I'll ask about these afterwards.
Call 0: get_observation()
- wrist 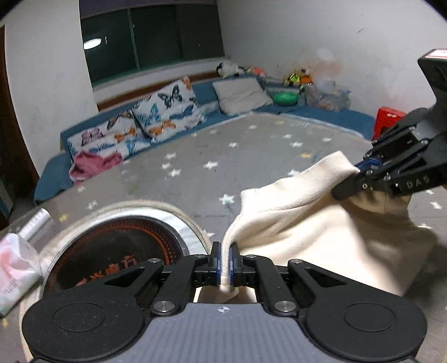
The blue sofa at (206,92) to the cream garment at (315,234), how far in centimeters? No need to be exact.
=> Roughly 207 centimeters in a straight line.
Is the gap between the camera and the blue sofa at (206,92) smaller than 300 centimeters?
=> yep
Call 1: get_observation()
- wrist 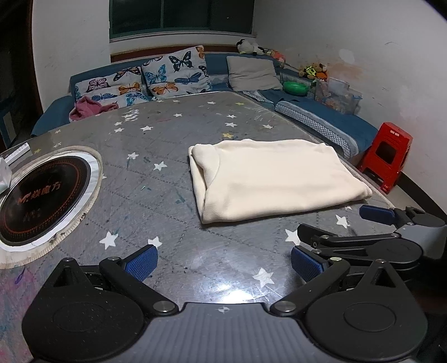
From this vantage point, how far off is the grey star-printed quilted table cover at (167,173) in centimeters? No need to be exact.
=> Depth: 31 centimeters.
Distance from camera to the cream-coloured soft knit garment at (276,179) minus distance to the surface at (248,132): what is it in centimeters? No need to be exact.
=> Depth difference is -15 centimeters.
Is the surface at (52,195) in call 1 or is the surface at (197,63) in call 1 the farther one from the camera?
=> The surface at (197,63) in call 1, by depth.
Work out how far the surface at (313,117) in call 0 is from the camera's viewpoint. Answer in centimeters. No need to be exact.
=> The camera is 154 centimeters from the surface at (313,117) in call 0.
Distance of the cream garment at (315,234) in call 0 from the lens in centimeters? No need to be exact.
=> That's 18 centimeters.
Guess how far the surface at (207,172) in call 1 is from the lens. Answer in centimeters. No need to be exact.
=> I'd estimate 28 centimeters.
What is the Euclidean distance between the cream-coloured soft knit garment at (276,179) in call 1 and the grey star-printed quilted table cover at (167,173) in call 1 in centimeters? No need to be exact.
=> It's about 16 centimeters.
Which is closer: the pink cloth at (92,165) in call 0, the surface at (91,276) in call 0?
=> The surface at (91,276) in call 0.
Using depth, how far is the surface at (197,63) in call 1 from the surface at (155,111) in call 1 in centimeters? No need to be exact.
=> roughly 151 centimeters
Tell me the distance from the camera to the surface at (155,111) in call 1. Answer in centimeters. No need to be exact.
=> 50 centimeters from the camera.
